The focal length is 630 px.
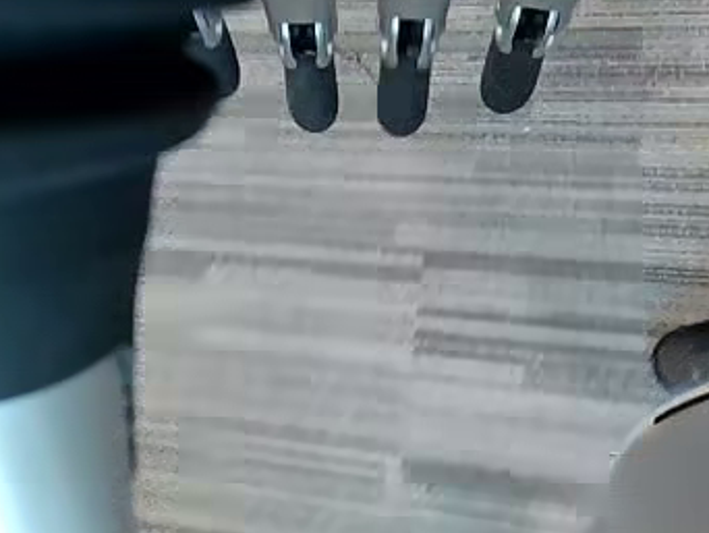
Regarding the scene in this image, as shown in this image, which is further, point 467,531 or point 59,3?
point 467,531

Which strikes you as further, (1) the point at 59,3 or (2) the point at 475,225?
(2) the point at 475,225

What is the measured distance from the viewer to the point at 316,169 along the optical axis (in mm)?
610

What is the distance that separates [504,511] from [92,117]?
57.3cm

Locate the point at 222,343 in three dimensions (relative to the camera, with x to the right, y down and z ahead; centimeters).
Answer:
(-13.4, 7.8, 63.8)

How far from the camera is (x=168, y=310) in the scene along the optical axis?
654mm

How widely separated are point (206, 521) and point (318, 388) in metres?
0.18

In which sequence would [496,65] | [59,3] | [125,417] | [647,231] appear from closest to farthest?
[59,3]
[125,417]
[496,65]
[647,231]

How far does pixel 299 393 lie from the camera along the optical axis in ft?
2.01

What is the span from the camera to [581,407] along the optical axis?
54.8cm

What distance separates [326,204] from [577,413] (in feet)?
0.99

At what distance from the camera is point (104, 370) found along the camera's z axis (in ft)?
0.22

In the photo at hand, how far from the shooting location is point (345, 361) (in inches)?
23.81

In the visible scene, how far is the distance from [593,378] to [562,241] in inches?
4.89

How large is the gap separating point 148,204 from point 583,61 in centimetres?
55.8

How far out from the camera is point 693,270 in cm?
53.8

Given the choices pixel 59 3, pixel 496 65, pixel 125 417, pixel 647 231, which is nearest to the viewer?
pixel 59 3

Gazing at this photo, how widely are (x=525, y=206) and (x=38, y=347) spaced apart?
1.794 feet

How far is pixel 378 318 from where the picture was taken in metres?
0.60

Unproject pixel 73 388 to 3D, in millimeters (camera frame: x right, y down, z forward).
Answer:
(-29, 13, 64)

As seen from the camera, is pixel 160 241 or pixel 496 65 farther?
pixel 160 241

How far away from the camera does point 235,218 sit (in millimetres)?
635

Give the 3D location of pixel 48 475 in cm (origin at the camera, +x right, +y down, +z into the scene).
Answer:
(-3.2, 2.2, 6.5)
